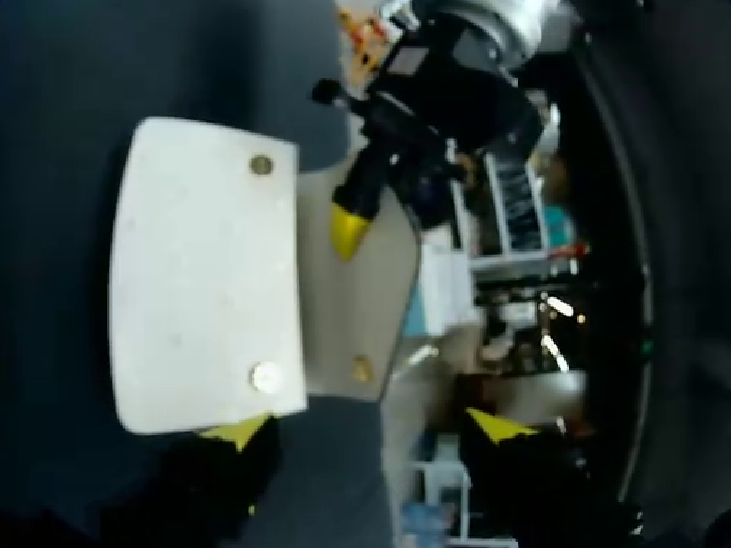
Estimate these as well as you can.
measured distance point (522,176) to the tan panel @ (370,303) ... 279.5 cm.
depth reading for the tan panel @ (370,303) ... 20.9 cm.
depth reading for point (338,324) ... 22.6 cm.
point (216,331) camera distance ... 16.8 cm.
